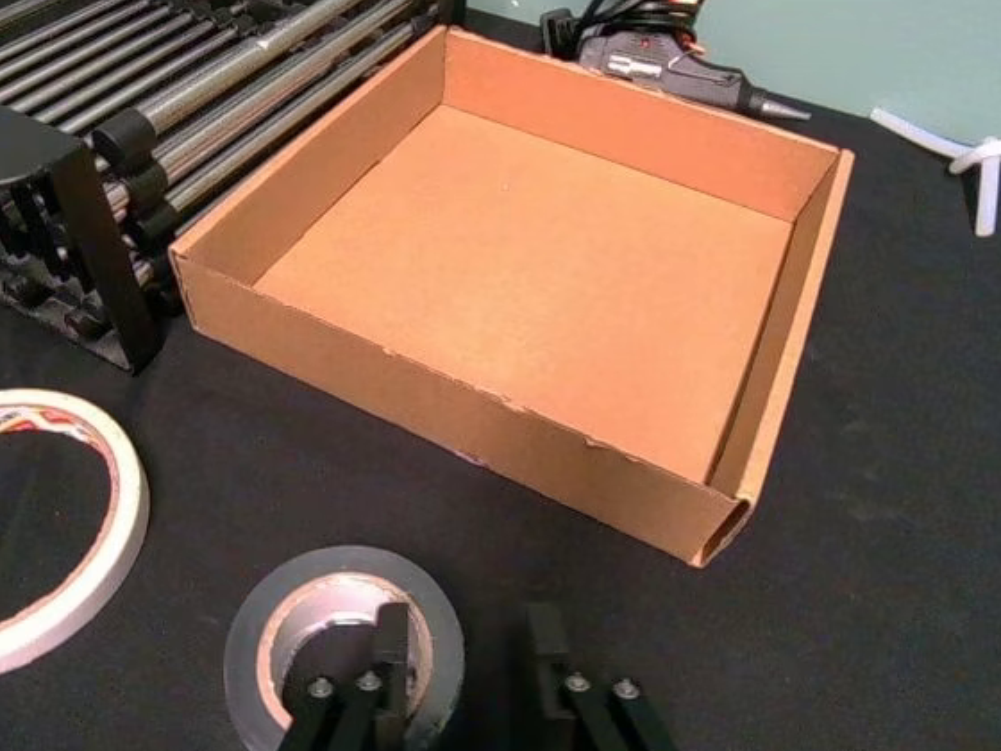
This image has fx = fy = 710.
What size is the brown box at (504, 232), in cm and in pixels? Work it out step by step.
Real size ≈ 20.2 cm
Edge pixels: (299, 136), (795, 370)
Size in the image = √((795 - 299)² + (370 - 136)²) = 548 px
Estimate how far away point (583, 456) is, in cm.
20.6
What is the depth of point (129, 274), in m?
0.23
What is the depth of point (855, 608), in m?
0.21
